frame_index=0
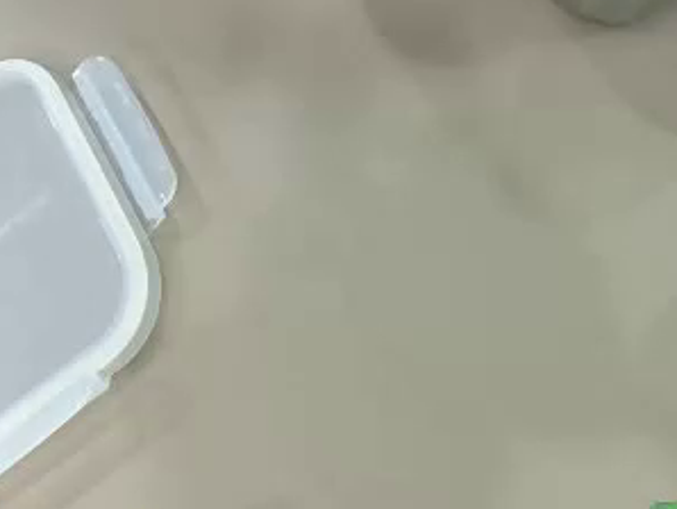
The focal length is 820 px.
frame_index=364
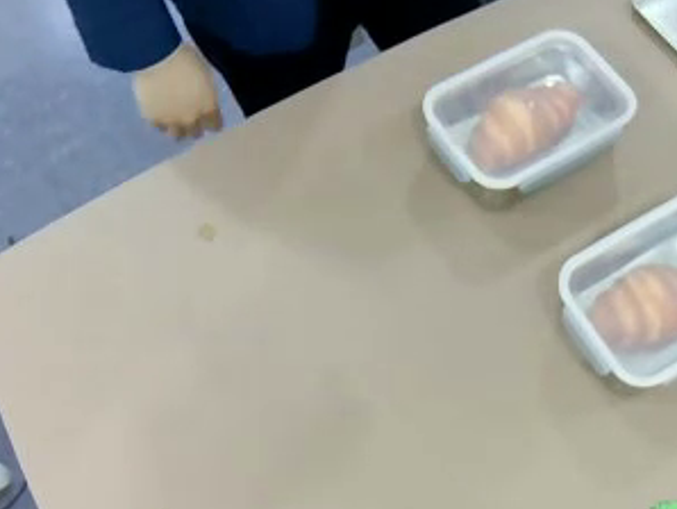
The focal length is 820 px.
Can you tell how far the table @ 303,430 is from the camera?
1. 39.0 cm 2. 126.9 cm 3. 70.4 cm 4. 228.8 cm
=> 3
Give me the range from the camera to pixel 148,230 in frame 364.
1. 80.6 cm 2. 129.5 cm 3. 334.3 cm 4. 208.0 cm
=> 1
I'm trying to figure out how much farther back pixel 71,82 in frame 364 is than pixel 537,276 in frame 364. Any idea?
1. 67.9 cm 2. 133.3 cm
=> 2
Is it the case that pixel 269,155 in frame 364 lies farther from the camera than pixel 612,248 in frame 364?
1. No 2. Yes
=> 2
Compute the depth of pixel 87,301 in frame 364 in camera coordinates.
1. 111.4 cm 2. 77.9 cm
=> 2
